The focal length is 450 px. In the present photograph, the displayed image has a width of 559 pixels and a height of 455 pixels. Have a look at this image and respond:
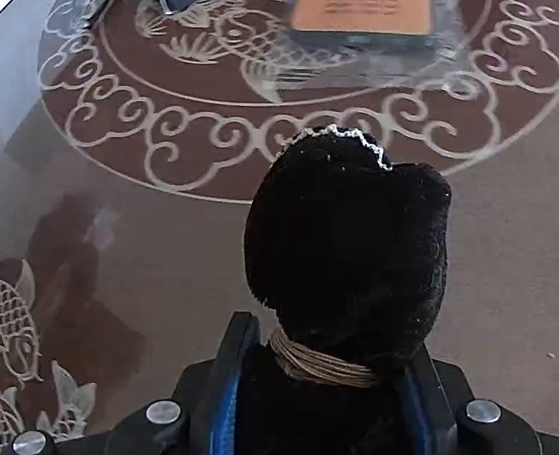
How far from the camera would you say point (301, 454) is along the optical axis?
95mm

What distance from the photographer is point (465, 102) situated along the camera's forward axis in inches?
7.84

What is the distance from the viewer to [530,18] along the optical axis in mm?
216

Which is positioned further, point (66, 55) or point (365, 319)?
point (66, 55)

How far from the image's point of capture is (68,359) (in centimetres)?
18.2

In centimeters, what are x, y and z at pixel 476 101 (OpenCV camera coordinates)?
(9.4, -6.1, 19.8)

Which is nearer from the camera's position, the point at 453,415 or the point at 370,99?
the point at 453,415

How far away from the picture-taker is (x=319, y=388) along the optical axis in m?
0.106

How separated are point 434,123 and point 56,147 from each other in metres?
0.202

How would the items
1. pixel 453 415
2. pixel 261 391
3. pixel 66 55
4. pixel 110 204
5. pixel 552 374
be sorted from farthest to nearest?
pixel 66 55, pixel 110 204, pixel 552 374, pixel 261 391, pixel 453 415

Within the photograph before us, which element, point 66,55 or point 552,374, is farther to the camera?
point 66,55

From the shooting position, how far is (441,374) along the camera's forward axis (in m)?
0.097

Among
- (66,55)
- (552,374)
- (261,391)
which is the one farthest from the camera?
(66,55)

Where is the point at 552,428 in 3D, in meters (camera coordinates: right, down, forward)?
(0.101, 0.077, 0.136)

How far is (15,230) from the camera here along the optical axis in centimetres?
21.6

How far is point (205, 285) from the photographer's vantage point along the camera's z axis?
0.185 metres

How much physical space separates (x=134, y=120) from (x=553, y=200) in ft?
0.690

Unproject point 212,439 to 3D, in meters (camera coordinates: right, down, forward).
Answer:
(-0.013, 0.041, 0.080)

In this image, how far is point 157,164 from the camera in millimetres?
214

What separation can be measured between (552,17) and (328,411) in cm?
25.3

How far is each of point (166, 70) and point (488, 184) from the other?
18.1 centimetres

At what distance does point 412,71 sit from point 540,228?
0.099 meters

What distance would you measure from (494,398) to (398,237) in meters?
0.098
